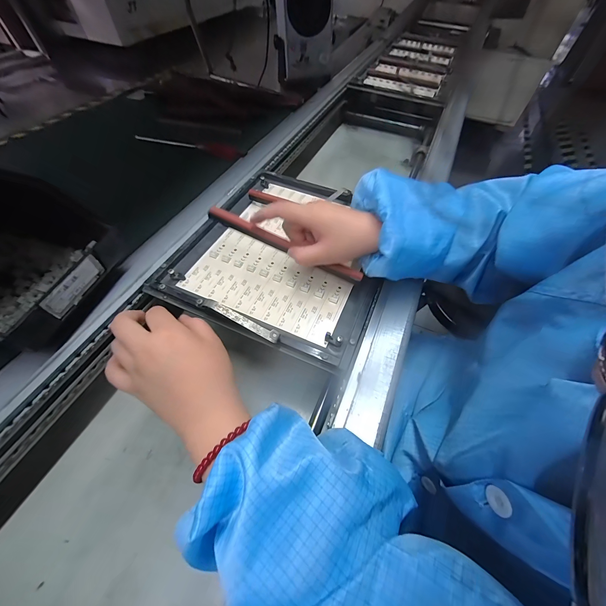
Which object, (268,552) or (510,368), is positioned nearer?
(268,552)

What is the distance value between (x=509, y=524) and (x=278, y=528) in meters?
0.17

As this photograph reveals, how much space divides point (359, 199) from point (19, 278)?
0.43 m

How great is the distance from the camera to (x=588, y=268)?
0.716ft

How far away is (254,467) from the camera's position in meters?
0.16

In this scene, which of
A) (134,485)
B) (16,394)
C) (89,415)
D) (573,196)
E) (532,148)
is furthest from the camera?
(532,148)

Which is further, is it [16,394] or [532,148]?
[532,148]

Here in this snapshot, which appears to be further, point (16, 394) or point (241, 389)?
point (241, 389)

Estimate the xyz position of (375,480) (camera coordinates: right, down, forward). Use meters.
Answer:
(0.050, 0.122, 0.189)

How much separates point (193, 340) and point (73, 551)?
27.3 cm

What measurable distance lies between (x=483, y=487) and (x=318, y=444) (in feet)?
0.47

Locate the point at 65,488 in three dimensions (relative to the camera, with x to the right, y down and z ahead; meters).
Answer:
(-0.271, 0.212, 0.313)

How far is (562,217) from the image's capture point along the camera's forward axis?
0.778ft

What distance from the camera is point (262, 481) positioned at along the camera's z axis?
15.9 cm

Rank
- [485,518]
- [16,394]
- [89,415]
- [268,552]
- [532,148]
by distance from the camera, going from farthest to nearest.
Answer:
[532,148] → [89,415] → [16,394] → [485,518] → [268,552]

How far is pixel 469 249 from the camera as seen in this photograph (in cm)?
32.0

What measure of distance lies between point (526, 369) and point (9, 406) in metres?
0.47

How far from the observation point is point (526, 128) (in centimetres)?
206.3

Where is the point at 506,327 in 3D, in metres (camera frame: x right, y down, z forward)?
(0.212, 0.026, 0.286)

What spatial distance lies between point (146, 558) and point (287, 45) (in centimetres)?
109.1

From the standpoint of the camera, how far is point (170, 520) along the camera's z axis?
0.31 m

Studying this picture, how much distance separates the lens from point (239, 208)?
0.46m

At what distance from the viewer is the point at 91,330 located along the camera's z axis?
1.044 ft
